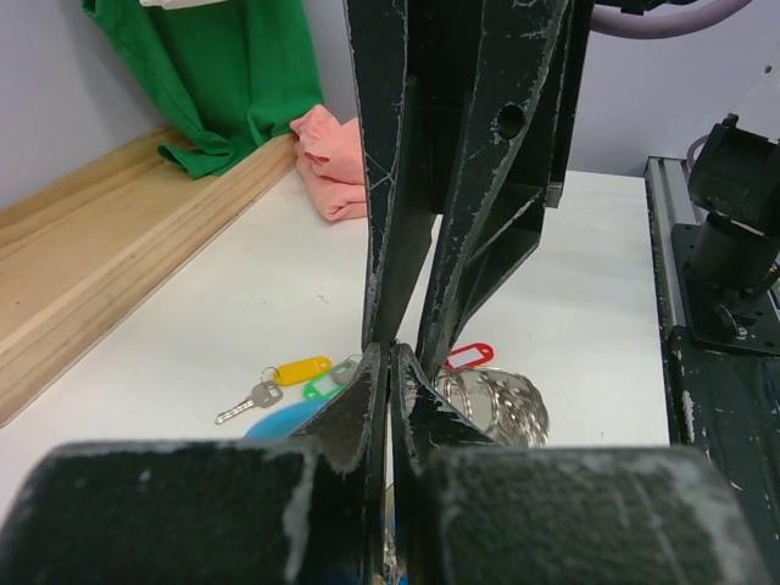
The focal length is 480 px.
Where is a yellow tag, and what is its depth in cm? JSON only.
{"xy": [296, 369], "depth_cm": 39.2}
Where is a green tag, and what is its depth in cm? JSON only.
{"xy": [323, 385], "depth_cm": 38.0}
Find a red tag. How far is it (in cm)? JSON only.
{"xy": [469, 356], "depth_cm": 39.6}
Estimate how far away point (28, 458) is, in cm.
33.9
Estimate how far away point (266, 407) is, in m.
0.365
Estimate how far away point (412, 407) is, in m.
0.093
